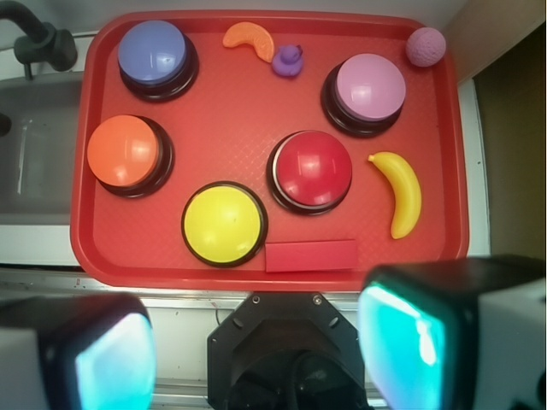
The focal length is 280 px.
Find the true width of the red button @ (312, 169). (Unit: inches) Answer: around 3 inches
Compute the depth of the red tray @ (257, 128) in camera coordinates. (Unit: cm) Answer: around 30 centimeters
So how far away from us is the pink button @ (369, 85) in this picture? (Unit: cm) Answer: around 27 centimeters
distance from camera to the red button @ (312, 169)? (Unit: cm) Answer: around 27 centimeters
